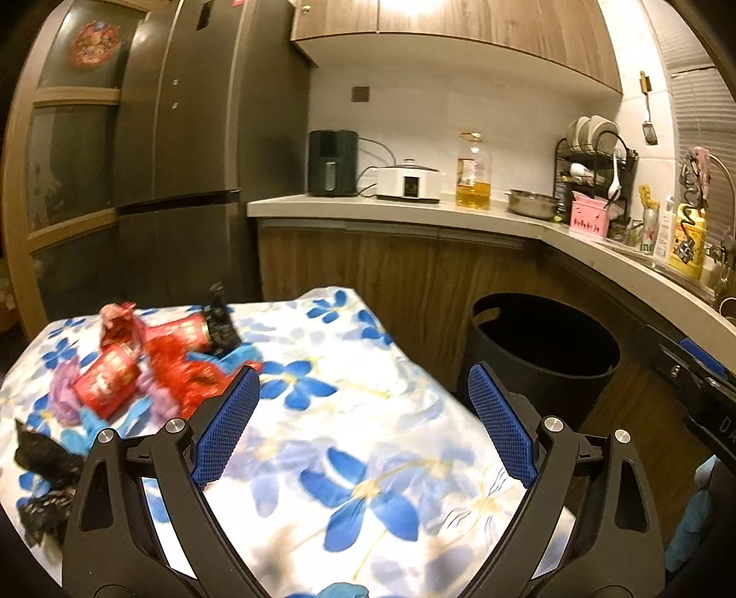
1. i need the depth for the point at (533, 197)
1005 millimeters
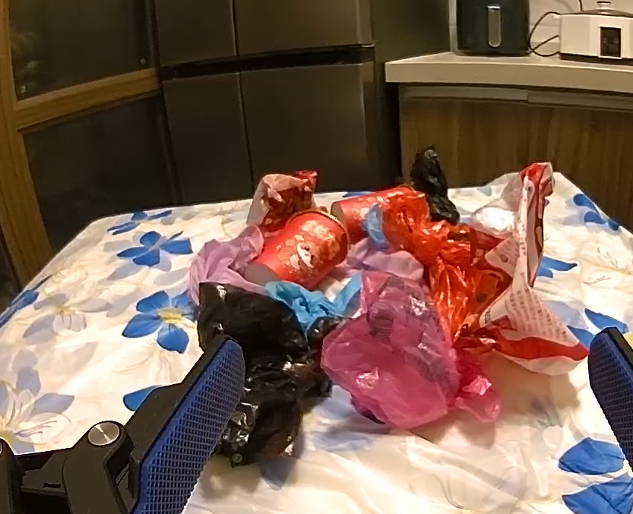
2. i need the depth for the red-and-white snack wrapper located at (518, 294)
232 millimeters
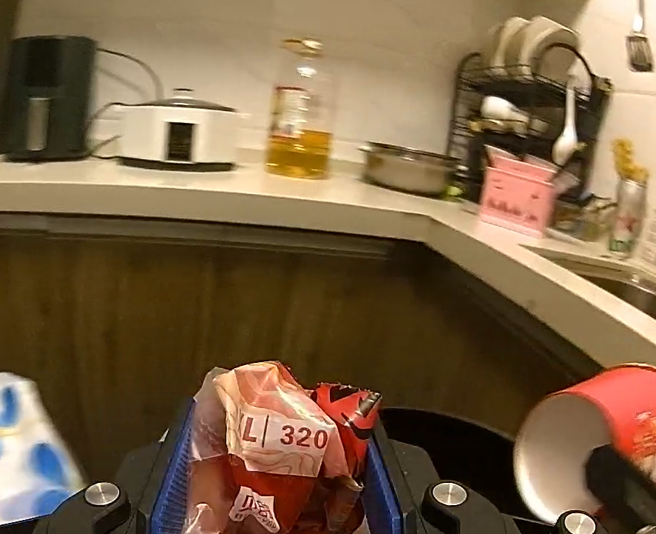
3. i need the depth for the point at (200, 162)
892 millimeters
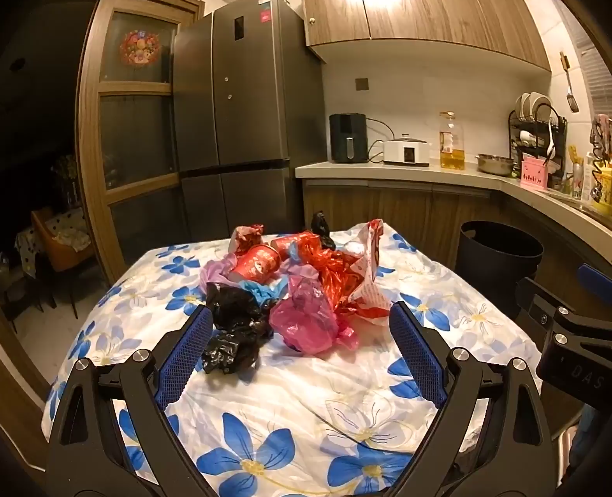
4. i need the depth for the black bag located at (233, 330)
258 millimeters
